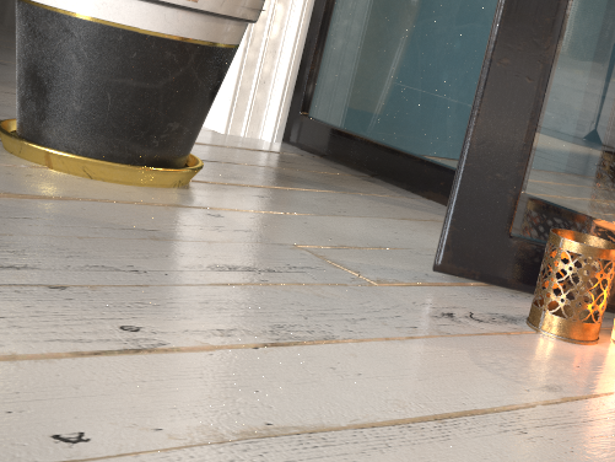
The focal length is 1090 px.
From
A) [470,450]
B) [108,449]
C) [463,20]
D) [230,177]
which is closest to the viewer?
[108,449]

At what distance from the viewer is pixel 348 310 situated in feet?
3.66

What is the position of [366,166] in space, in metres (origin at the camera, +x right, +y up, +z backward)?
(0.11, 0.12, -2.09)

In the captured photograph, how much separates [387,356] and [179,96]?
62 centimetres

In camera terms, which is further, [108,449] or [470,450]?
[470,450]

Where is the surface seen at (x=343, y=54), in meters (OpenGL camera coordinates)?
(0.07, 0.35, -2.17)

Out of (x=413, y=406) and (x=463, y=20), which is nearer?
(x=413, y=406)

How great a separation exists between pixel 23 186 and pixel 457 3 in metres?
0.92

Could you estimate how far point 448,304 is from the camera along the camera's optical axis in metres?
1.24

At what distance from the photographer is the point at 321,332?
102 cm

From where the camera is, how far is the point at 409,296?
4.03 ft

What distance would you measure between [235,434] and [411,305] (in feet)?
1.53

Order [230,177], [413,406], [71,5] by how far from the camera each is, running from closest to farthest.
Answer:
[413,406] → [71,5] → [230,177]

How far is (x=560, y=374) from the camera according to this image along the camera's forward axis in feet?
3.47

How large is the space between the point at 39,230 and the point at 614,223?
0.67 m

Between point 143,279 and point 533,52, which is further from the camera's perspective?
point 533,52

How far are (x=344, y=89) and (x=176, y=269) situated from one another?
1.10 m

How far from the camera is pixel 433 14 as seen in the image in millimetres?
1983

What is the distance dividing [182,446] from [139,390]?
0.09 meters

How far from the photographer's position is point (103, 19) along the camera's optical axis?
141 cm

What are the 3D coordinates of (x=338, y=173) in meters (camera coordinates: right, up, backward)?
(0.06, 0.11, -2.03)

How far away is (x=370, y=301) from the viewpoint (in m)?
1.17

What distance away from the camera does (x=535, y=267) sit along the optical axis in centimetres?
132
